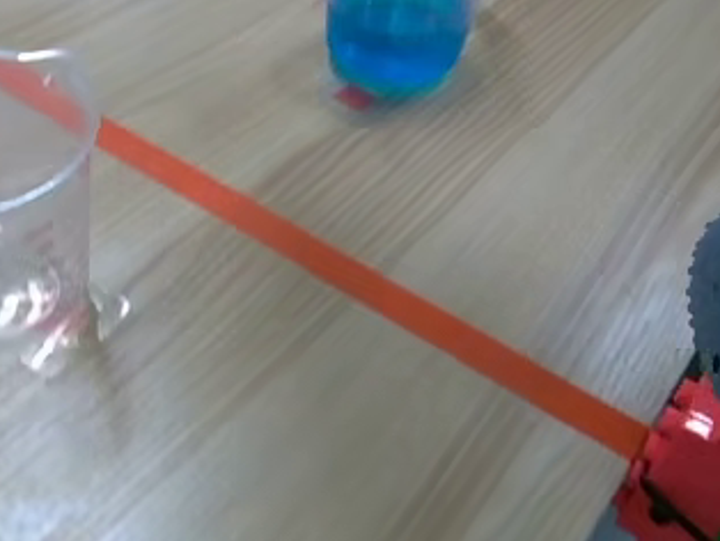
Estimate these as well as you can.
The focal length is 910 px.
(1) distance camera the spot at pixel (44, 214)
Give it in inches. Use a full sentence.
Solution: Looking through the camera, the spot at pixel (44, 214) is about 11.0 in away.
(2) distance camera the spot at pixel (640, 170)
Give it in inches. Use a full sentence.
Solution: Looking through the camera, the spot at pixel (640, 170) is about 18.7 in away.
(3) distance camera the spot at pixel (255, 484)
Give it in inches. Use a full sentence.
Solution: Looking through the camera, the spot at pixel (255, 484) is about 12.2 in away.
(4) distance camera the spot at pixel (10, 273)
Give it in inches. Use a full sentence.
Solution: Looking through the camera, the spot at pixel (10, 273) is about 11.6 in away.
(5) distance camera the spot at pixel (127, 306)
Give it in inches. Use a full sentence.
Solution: Looking through the camera, the spot at pixel (127, 306) is about 14.1 in away.
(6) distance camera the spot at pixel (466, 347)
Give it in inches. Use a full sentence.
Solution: Looking through the camera, the spot at pixel (466, 347) is about 14.6 in away.
